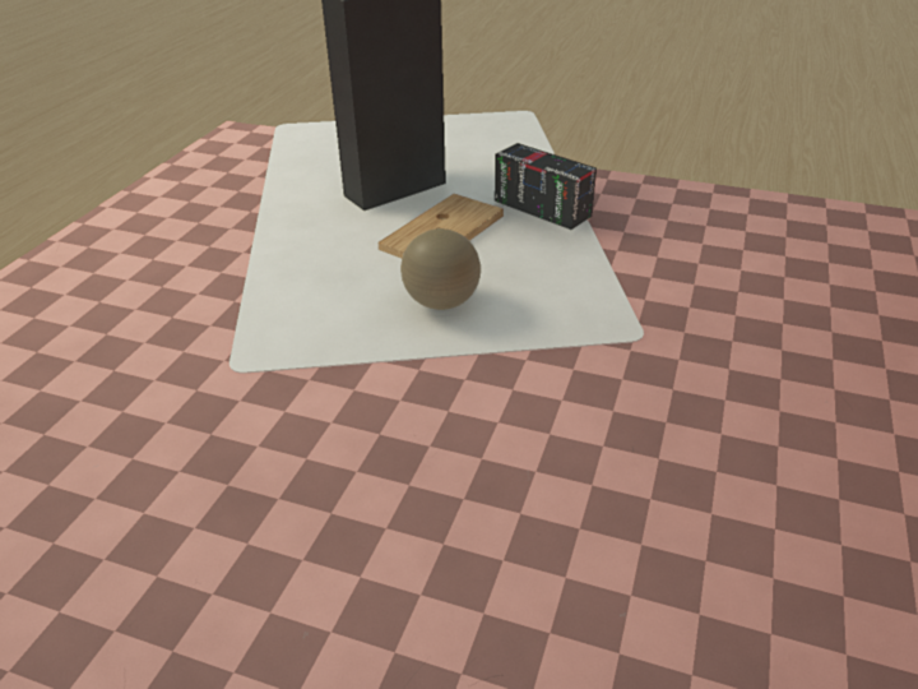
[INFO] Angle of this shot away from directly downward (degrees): 53 deg
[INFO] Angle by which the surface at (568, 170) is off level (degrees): 2 deg
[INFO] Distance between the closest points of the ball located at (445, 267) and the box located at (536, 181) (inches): 5.5 inches
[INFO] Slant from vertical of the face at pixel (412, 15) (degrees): 0 deg
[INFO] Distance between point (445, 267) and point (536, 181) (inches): 7.8 inches
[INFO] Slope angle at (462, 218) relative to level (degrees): 0 deg
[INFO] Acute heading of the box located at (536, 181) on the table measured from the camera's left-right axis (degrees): 41 deg
